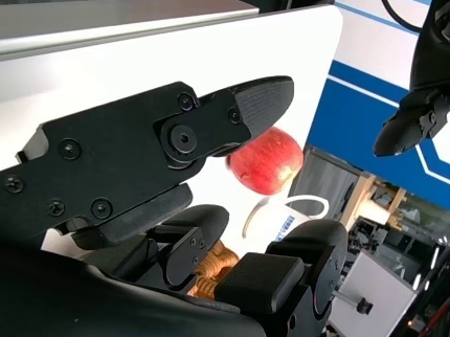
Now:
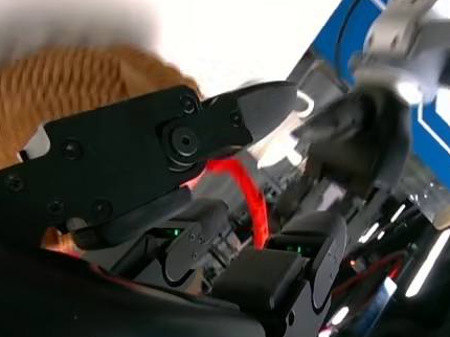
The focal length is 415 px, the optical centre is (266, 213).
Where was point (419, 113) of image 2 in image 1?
[423, 165]
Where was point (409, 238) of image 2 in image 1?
out of view
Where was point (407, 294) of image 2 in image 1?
out of view
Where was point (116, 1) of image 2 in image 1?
hidden
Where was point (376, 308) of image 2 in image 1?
out of view
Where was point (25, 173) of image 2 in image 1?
on the gripper
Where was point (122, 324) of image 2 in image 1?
on the gripper
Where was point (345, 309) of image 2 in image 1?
out of view
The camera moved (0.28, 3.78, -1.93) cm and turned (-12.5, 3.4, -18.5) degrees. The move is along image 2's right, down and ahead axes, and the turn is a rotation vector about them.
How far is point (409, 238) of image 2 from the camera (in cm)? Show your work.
Match in image 1: out of view, so can't triangulate
Estimated depth: about 481.2 cm
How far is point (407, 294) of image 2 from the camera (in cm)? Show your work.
Match in image 1: out of view, so can't triangulate
Estimated depth: about 409.6 cm
